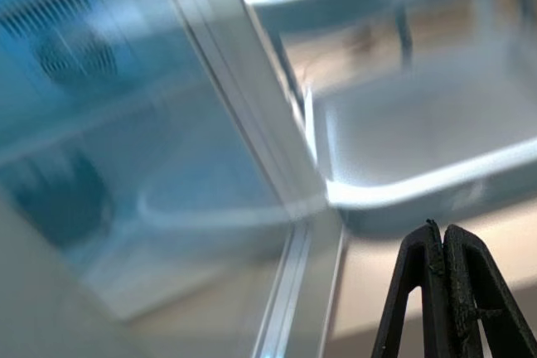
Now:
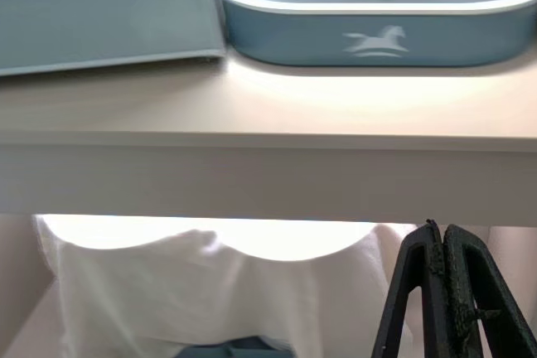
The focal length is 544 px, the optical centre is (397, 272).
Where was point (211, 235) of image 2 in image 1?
out of view
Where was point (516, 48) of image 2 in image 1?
out of view
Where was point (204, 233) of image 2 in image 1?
out of view
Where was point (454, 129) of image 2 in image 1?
out of view
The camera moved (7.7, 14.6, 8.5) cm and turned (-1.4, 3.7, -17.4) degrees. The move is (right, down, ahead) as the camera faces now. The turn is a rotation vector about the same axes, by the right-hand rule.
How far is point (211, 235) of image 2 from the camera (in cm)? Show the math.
Same point in image 1: out of view, so can't triangulate
Estimated depth ≈ 72.5 cm
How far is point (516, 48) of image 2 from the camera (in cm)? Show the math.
Same point in image 1: out of view, so can't triangulate
Estimated depth ≈ 55.0 cm
